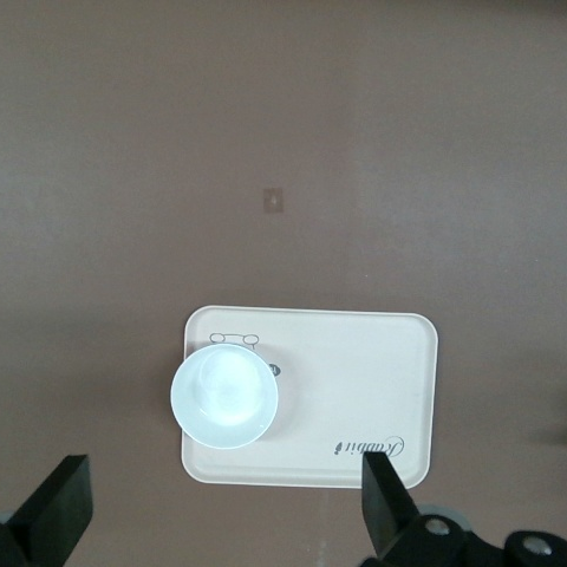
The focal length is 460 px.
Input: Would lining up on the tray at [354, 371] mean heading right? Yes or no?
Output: yes
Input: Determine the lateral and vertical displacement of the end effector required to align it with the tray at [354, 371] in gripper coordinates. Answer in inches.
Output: right: 5.1 in, down: 2.9 in
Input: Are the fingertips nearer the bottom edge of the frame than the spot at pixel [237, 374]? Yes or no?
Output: yes
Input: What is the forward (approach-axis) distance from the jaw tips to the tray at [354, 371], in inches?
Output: approximately 15.5 in
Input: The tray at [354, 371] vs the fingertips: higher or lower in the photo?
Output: higher
